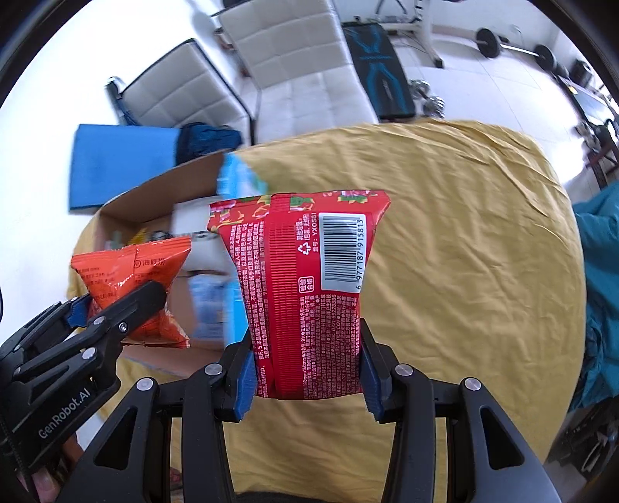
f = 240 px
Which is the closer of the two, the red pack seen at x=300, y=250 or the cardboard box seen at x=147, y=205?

The red pack is closer to the camera.

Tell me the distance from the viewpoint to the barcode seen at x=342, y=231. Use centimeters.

I'd say 8.2 centimeters.

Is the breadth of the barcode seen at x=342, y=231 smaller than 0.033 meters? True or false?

True

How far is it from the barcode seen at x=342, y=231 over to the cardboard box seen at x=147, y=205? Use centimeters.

About 38.4 centimeters apart.

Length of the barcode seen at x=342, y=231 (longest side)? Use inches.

1.1 inches end to end.

